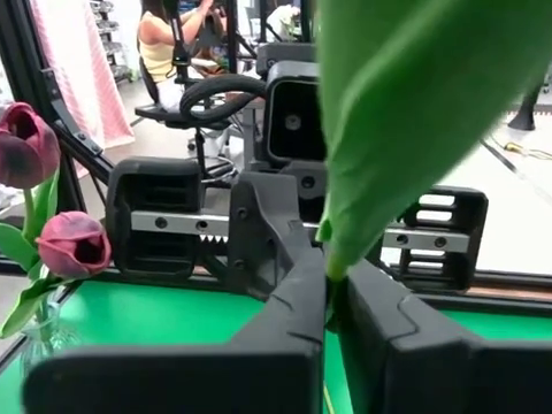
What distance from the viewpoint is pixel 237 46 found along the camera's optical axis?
1865 millimetres

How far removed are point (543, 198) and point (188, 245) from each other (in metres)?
3.022

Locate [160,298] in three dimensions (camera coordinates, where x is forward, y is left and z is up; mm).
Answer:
(523, 161, -127)

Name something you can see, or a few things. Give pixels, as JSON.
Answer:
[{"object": "leaf", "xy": [423, 104]}]

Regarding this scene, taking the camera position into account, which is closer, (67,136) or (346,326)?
(346,326)

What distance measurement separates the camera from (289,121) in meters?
0.187

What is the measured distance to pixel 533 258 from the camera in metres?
1.932

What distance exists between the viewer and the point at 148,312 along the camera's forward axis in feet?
1.638

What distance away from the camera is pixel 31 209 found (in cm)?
23.7

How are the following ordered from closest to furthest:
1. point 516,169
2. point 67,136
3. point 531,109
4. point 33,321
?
point 33,321, point 67,136, point 516,169, point 531,109

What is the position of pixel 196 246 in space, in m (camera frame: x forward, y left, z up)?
(0.190, 0.040, -0.020)

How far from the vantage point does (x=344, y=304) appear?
86 millimetres

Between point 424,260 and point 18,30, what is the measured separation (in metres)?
0.469

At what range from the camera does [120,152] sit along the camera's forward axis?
3286 mm

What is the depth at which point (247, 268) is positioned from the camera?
0.174m

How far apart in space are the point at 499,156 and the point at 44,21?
146.83 inches

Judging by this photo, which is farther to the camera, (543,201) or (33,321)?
(543,201)

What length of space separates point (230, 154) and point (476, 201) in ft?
9.259
